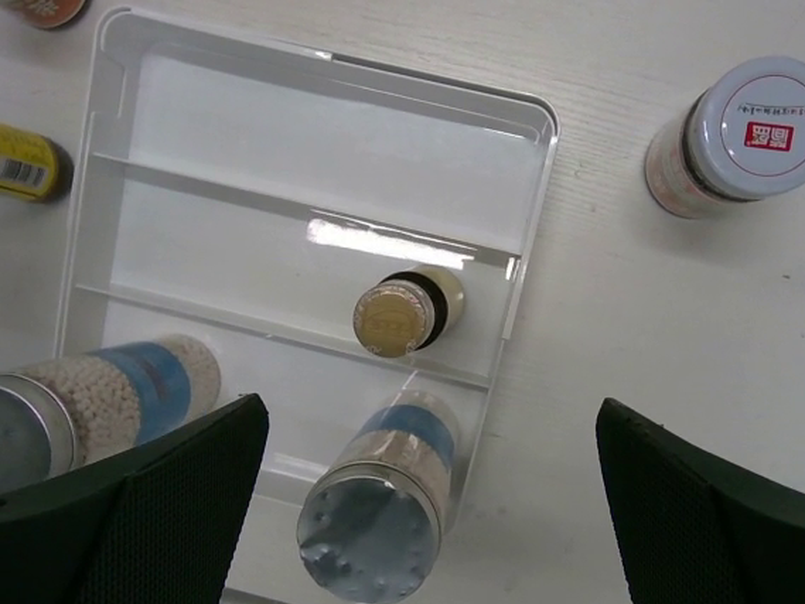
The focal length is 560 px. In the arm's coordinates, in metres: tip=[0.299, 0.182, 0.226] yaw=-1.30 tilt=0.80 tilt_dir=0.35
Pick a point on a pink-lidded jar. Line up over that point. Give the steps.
Pink-lidded jar: at (756, 135)
Spot straight below the gripper: (471, 345)
Gap right in the picture ≈ 0.133 m
Gap up in the picture ≈ 0.104 m
Picture right, in the arm's axes = (cos(yaw), sin(yaw)) = (cos(-1.30), sin(-1.30)) = (0.267, -0.964)
Picture up, in the arm's axes = (-sin(yaw), cos(yaw)) = (0.964, 0.267)
Move = gap right · picture right + gap up · picture up = 0.133 · (0.267, -0.964) + 0.104 · (0.964, 0.267) = (0.136, -0.100) m
Target = tip + move = (0.299, 0.182) + (0.136, -0.100) = (0.435, 0.082) m
Length of the move = √(0.136² + (-0.100)²) = 0.169 m
Lined up before moving (within 0.02 m)? 0.169 ≥ 0.02, so no
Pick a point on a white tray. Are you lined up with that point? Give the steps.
White tray: at (265, 176)
Spot straight below the gripper: (471, 345)
Gap right in the picture ≈ -0.131 m
Gap up in the picture ≈ 0.107 m
Picture right, in the arm's axes = (cos(yaw), sin(yaw)) = (cos(-1.30), sin(-1.30)) = (0.267, -0.964)
Picture up, in the arm's axes = (-sin(yaw), cos(yaw)) = (0.964, 0.267)
Move = gap right · picture right + gap up · picture up = -0.131 · (0.267, -0.964) + 0.107 · (0.964, 0.267) = (0.068, 0.155) m
Target = tip + move = (0.299, 0.182) + (0.068, 0.155) = (0.367, 0.337) m
Length of the move = √(0.068² + 0.155²) = 0.169 m
Lined up (within 0.02 m)? 0.169 ≥ 0.02, so no
